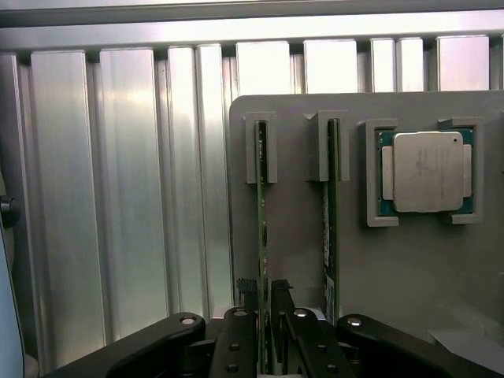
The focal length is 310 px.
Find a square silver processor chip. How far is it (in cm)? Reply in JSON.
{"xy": [428, 157], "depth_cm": 16.4}
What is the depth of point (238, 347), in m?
0.084
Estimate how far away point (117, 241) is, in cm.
18.5
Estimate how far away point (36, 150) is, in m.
0.181
